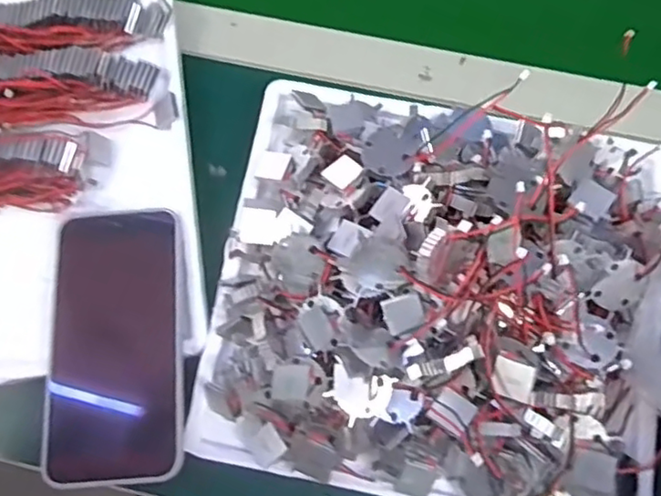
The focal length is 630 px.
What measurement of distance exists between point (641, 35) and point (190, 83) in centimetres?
41.6

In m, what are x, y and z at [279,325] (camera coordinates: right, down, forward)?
(-0.033, 0.048, 0.390)

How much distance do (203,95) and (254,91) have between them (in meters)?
0.037

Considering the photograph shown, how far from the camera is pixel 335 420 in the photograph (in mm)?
363

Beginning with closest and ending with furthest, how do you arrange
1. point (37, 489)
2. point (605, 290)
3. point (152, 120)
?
point (605, 290) < point (152, 120) < point (37, 489)

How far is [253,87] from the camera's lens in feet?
1.512

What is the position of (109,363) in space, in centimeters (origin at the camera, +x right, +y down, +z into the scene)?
(-13.3, 6.9, 37.3)

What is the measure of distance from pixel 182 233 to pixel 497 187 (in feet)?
0.648

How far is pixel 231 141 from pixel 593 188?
242 mm

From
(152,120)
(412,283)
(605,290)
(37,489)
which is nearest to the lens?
(412,283)

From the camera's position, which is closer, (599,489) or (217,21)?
(599,489)

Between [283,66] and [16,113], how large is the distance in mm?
187

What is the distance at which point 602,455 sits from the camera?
1.154 ft

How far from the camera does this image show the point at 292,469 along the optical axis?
0.371m

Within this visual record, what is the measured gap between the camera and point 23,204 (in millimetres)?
404

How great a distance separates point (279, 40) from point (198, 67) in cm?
6.3

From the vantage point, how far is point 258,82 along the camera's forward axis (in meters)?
0.462

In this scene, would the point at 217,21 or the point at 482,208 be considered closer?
the point at 482,208

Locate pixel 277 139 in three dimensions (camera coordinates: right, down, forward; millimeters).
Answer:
(-37, -75, 430)

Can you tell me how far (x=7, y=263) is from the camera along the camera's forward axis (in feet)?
1.315

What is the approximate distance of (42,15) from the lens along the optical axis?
42.9 centimetres

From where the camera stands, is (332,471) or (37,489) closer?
(332,471)

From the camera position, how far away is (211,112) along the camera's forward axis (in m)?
0.452
